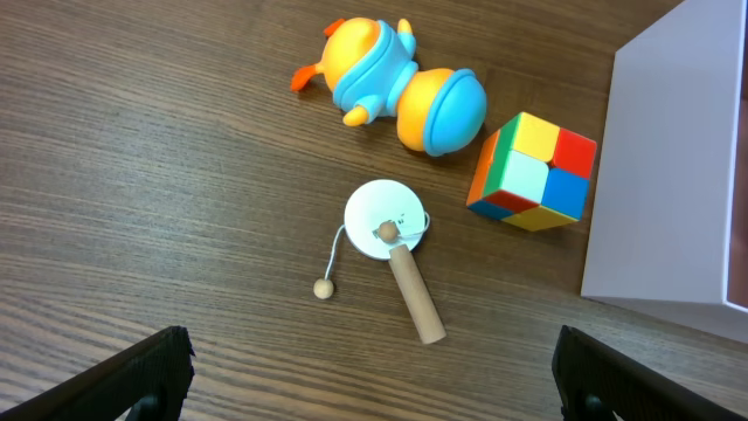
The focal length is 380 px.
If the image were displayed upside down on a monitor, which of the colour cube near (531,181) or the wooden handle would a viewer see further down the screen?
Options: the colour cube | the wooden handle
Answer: the colour cube
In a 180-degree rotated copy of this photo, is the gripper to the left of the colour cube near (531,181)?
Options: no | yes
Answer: no
